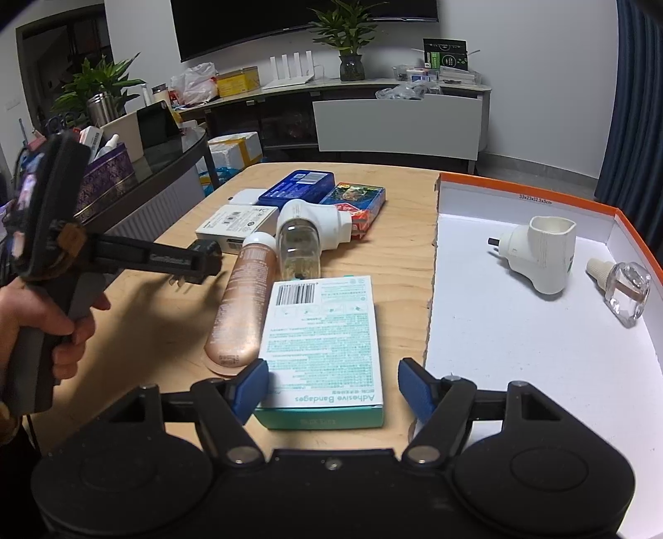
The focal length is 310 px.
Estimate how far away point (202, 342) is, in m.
0.23
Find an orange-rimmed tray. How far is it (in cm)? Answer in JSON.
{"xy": [518, 195], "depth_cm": 27.8}
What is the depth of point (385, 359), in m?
0.20
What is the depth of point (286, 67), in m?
1.23
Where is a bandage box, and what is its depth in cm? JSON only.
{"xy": [321, 344], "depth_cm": 17.8}
